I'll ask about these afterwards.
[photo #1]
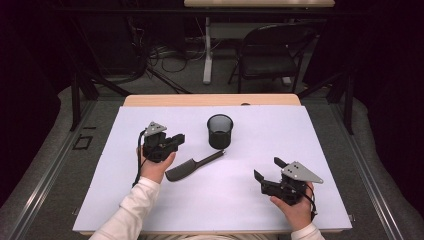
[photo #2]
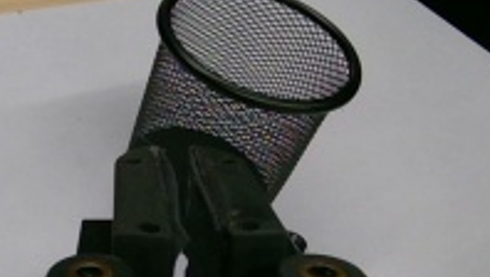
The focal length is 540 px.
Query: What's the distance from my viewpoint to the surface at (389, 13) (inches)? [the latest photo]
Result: approximately 21.7 in
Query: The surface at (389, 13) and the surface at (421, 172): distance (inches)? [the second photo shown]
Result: approximately 8.6 in
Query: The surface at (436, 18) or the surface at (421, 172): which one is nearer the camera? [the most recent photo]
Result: the surface at (421, 172)
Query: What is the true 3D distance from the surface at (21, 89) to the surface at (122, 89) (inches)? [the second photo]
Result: approximately 2.5 in
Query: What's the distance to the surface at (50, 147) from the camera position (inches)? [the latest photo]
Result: approximately 11.2 in
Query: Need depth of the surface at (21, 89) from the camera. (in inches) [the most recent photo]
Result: approximately 12.1 in
